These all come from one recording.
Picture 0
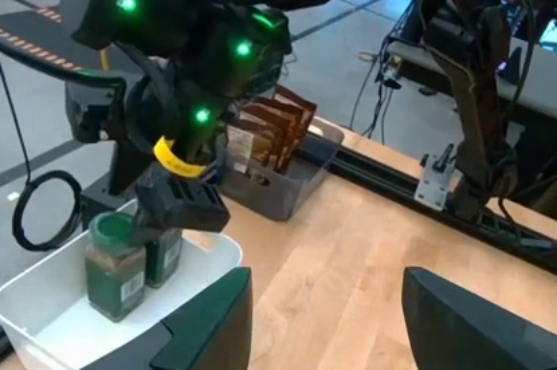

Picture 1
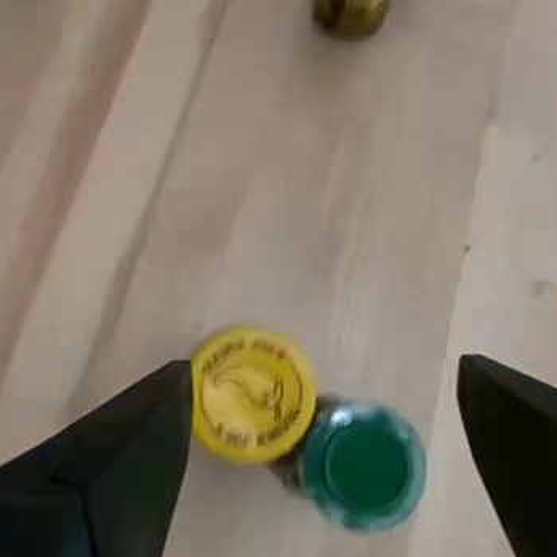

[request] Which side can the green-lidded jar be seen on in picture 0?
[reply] left
